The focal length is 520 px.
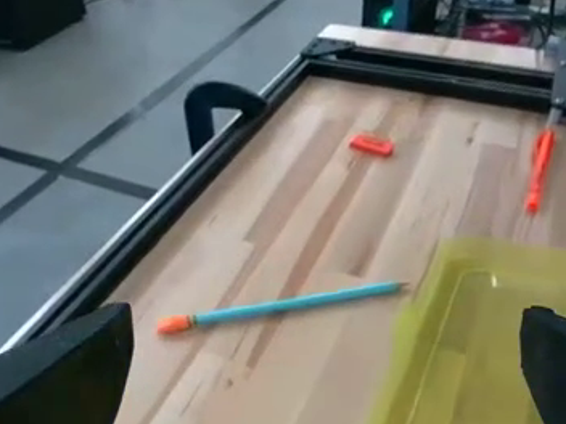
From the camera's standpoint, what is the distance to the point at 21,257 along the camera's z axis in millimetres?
1788

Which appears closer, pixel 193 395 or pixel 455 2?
pixel 193 395

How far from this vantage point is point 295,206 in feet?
1.643

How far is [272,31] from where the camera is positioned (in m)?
3.271

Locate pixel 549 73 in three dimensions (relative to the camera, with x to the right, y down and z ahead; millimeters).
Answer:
(333, -173, 653)

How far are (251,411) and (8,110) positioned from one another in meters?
2.746

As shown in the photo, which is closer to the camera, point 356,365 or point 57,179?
point 356,365

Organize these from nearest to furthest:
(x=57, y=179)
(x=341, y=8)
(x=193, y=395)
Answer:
(x=193, y=395), (x=57, y=179), (x=341, y=8)

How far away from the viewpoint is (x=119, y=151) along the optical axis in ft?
7.493

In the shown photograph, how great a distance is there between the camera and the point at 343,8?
3.515 metres

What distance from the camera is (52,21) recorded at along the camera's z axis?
3.284 m

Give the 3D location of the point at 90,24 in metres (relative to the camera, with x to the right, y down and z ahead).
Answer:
(-1.264, -1.231, 3.505)

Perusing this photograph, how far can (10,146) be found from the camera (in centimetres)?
236.2

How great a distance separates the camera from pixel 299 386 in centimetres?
34.6

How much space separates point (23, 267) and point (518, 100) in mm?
1647

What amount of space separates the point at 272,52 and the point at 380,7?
3.518 feet

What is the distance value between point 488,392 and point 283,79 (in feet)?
1.529

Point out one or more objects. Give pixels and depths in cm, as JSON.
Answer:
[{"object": "thin greenish pencil", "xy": [278, 305], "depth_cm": 39.7}]
